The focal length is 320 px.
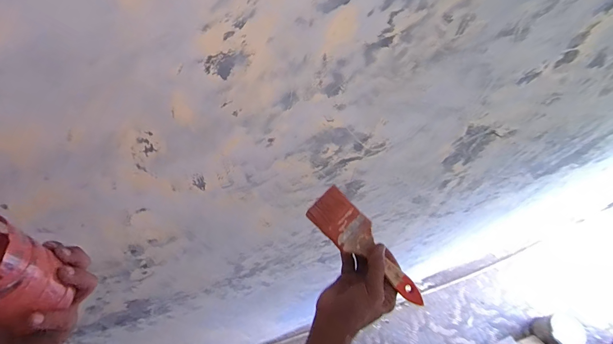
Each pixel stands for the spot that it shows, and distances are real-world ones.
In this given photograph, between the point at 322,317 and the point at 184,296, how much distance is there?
2.103 feet

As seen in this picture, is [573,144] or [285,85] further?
[573,144]

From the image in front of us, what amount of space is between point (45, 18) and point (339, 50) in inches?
11.85

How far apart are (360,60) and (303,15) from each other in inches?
4.54

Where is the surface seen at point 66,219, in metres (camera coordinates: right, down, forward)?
(-0.352, 0.069, 0.476)

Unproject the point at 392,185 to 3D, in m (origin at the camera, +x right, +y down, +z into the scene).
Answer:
(0.222, 0.036, 0.837)

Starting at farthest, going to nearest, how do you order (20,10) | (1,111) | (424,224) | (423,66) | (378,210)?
(424,224) → (378,210) → (423,66) → (1,111) → (20,10)

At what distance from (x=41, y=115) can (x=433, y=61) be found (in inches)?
19.95

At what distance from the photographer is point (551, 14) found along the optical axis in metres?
0.505

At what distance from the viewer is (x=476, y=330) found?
2392 millimetres

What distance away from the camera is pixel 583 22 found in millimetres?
551

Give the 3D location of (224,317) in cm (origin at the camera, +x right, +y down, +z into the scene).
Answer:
(-34.5, 61.1, 135.8)

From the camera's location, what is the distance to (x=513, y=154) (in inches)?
38.44

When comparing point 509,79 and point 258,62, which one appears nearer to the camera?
point 258,62

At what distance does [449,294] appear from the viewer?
253.0cm

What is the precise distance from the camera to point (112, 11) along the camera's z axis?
285 mm

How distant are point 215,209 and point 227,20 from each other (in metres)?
0.372

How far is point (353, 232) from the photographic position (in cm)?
46.2

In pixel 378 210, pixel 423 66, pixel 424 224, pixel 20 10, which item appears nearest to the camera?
pixel 20 10

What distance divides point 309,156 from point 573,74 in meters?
0.595

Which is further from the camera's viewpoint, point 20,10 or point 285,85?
point 285,85

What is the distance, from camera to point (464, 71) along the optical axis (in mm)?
539

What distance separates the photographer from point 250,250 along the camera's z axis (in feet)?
2.761
